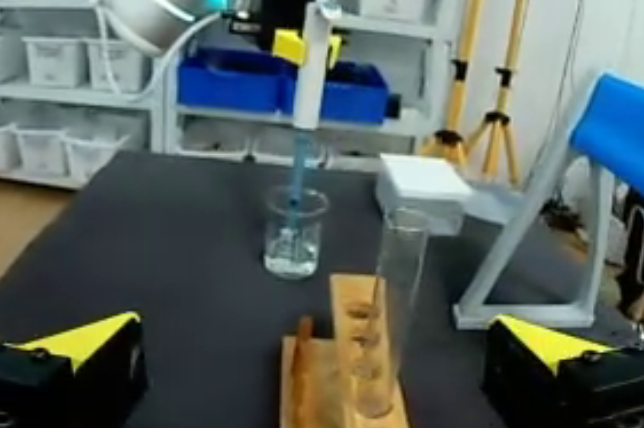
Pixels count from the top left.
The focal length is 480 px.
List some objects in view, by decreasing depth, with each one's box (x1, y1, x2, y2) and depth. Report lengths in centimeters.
white storage bin: [64, 114, 147, 183], 195.2 cm
white storage bin: [87, 41, 149, 94], 194.4 cm
white storage bin: [23, 37, 87, 89], 190.3 cm
blue plastic bin: [176, 48, 289, 114], 185.8 cm
white box: [376, 153, 472, 236], 61.8 cm
glass beaker: [264, 185, 330, 279], 48.8 cm
glass beaker: [353, 208, 431, 419], 22.4 cm

